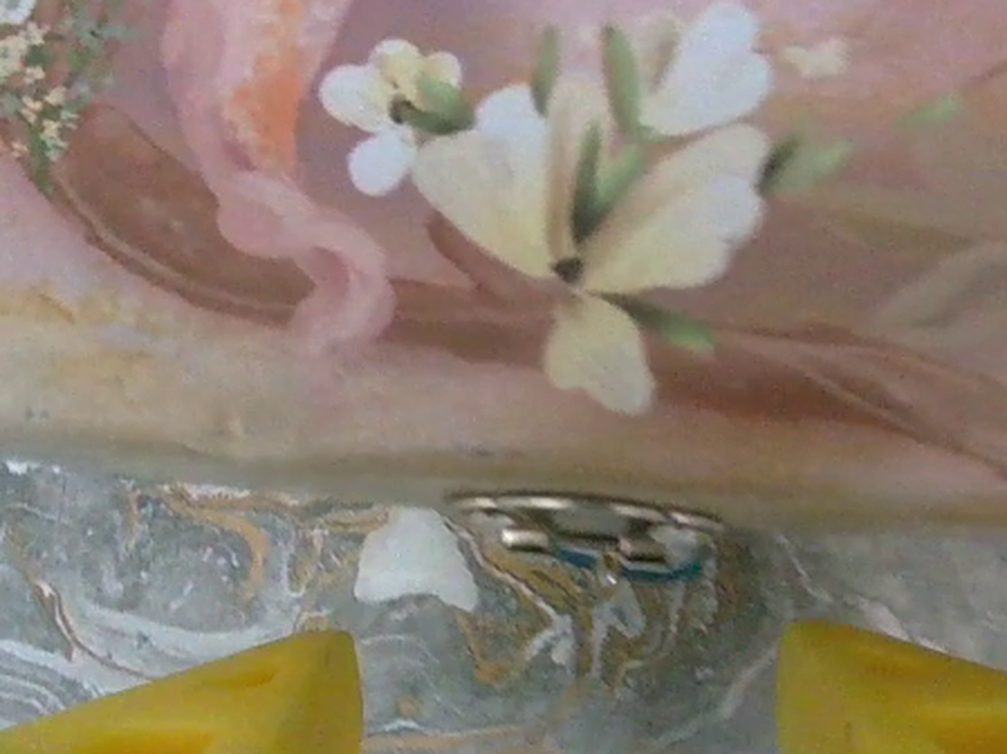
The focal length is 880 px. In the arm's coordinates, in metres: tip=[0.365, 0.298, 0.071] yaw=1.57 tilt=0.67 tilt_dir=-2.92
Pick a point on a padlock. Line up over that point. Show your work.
Padlock: pixel (593, 528)
Spot straight below the gripper: (622, 616)
Offset right in the picture: about 0.006 m (as if seen from straight overhead; perspective puts the point's pixel left of the landing spot)
Offset up in the picture: about 0.015 m
Picture right, in the arm's axes = (cos(yaw), sin(yaw)) = (cos(1.57), sin(1.57)) = (0.001, 1.000)
Picture up, in the arm's axes = (-sin(yaw), cos(yaw)) = (-1.000, 0.001)
Move = offset right * picture right + offset up * picture up = 0.006 * (0.001, 1.000) + 0.015 * (-1.000, 0.001) = (-0.015, 0.006) m
Target = tip + move = (0.365, 0.298) + (-0.015, 0.006) = (0.350, 0.304) m
Distance to move = sqrt((-0.015)^2 + 0.006^2) = 0.016 m
Already lined up (within 0.02 m)? 0.016 < 0.02, so yes
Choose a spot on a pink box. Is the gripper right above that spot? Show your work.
Pink box: pixel (557, 133)
Spot straight below the gripper: (622, 616)
Offset right in the picture: about 0.006 m (as if seen from straight overhead; perspective puts the point's pixel left of the landing spot)
Offset up in the picture: about 0.045 m
Picture right, in the arm's axes = (cos(yaw), sin(yaw)) = (cos(1.57), sin(1.57)) = (0.001, 1.000)
Picture up, in the arm's axes = (-sin(yaw), cos(yaw)) = (-1.000, 0.001)
Move = offset right * picture right + offset up * picture up = 0.006 * (0.001, 1.000) + 0.045 * (-1.000, 0.001) = (-0.045, 0.006) m
Target = tip + move = (0.365, 0.298) + (-0.045, 0.006) = (0.320, 0.304) m
Distance to move = sqrt((-0.045)^2 + 0.006^2) = 0.045 m
Lined up (within 0.02 m)? 0.045 >= 0.02, so no
